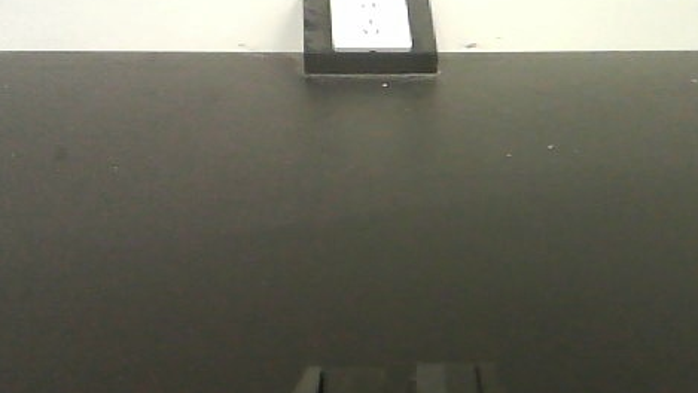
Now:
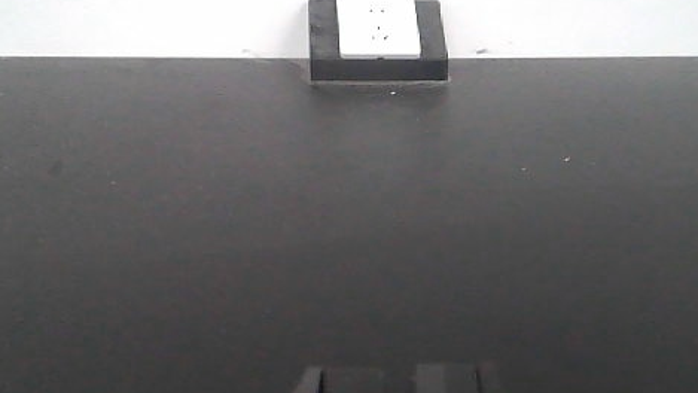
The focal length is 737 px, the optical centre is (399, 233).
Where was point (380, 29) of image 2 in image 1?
[372, 23]
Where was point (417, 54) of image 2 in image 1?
[408, 47]
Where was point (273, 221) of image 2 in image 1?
[268, 203]
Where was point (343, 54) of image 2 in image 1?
[336, 47]
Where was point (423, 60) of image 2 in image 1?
[413, 53]
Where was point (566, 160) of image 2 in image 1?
[550, 147]
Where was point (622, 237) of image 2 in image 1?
[602, 218]
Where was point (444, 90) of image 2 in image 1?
[434, 82]
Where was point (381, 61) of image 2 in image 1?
[373, 54]
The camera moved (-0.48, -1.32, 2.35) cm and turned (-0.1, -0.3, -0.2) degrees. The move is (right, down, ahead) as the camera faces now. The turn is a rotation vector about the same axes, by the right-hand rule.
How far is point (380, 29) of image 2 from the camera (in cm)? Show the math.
Match in image 1: (372, 23)
Lens distortion: small
Without the rotation = (372, 23) rotated by (0.1, 0.3, 0.2) degrees = (377, 22)
Parallax in y = 22 - 29 = -7 px, too small to triangulate
Estimated depth: about 78.4 cm
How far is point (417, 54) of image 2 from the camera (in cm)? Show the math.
Match in image 1: (408, 47)
Lens distortion: small
Without the rotation = (408, 47) rotated by (0.1, 0.3, 0.2) degrees = (413, 46)
Parallax in y = 46 - 54 = -8 px, too small to triangulate
Estimated depth: about 77.5 cm
